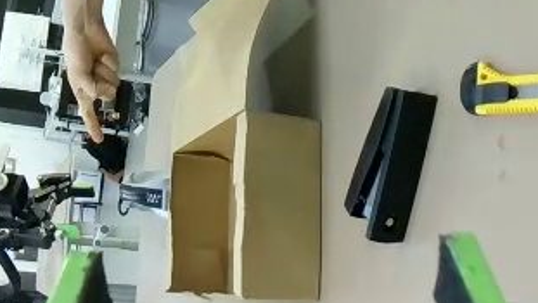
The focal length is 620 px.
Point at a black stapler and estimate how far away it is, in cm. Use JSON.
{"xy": [393, 151], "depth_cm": 46.4}
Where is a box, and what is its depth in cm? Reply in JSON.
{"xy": [244, 186], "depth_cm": 58.1}
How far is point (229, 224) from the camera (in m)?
0.805
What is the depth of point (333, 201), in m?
0.592
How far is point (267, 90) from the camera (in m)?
0.772
